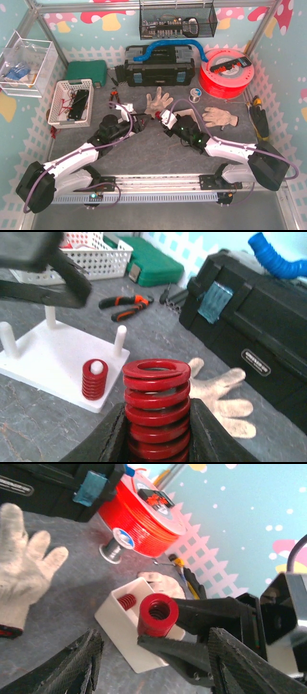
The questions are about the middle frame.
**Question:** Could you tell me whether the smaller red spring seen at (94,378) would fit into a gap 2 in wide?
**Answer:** Yes.

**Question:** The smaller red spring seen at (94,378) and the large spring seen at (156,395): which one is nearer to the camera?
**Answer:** The large spring.

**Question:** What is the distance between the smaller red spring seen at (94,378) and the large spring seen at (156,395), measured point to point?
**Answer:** 16 cm.

